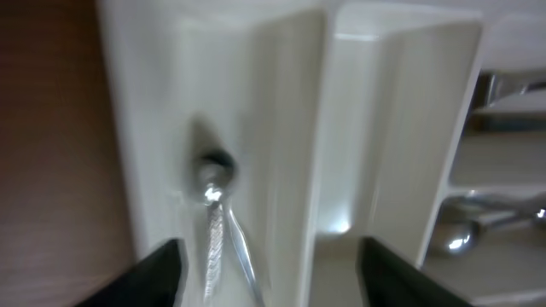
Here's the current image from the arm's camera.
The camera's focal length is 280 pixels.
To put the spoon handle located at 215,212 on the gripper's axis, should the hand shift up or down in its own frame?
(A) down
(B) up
A
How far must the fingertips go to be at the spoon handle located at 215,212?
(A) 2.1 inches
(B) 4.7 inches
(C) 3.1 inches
B
